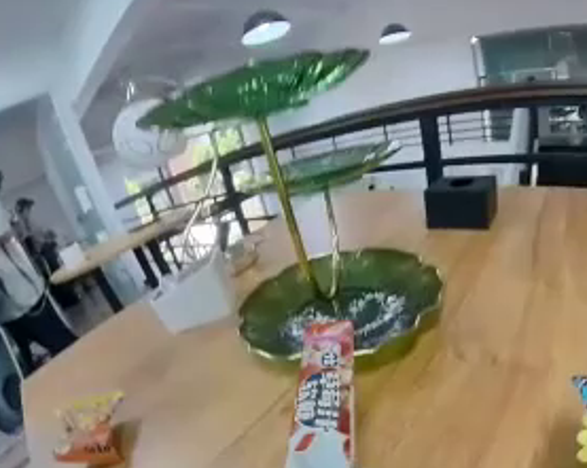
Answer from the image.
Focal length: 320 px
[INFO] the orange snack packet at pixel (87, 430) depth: 26.0cm
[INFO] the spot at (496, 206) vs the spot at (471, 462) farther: the spot at (496, 206)
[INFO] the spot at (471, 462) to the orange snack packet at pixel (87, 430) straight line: 35.9cm
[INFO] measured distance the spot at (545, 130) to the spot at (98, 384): 653.6cm
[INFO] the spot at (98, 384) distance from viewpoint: 40.0cm
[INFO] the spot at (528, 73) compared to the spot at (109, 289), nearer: the spot at (109, 289)
